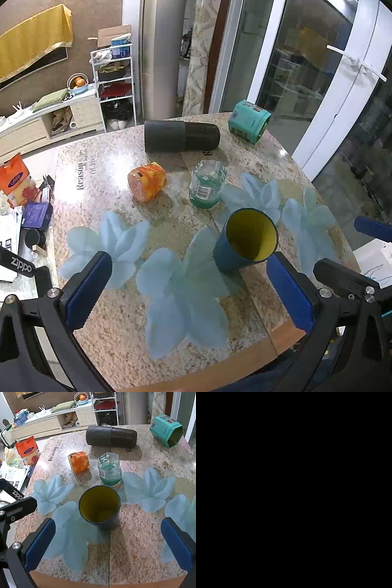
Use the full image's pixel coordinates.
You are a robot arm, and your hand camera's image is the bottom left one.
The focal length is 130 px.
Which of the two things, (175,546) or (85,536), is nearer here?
(175,546)

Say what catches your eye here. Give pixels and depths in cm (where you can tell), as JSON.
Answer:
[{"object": "orange jar", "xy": [79, 461], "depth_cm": 38.0}, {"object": "clear green jar", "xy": [109, 471]}, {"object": "teal tin", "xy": [166, 430], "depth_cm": 34.4}, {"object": "dark cylinder", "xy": [112, 436], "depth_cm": 39.8}]

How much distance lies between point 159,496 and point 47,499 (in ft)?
1.144

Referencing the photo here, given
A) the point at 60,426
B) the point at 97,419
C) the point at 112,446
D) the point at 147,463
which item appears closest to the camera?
the point at 147,463

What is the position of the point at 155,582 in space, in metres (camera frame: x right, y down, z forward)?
(0.129, 0.223, 0.217)

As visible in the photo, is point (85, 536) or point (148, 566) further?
point (85, 536)

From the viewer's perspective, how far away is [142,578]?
23.1 cm

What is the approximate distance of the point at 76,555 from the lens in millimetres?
293

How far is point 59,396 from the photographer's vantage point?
159.5cm

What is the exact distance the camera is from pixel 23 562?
0.064 m

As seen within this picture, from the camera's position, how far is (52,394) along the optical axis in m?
1.555

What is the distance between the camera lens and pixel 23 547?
7.2 centimetres

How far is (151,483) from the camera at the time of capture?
0.351 metres

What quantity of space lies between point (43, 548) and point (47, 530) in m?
0.016

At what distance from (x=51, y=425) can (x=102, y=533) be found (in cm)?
204.1

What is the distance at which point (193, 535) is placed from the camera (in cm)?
24.6

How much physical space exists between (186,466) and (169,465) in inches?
2.63

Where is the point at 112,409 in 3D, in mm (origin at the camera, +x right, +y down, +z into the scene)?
(171, -1064, 1405)
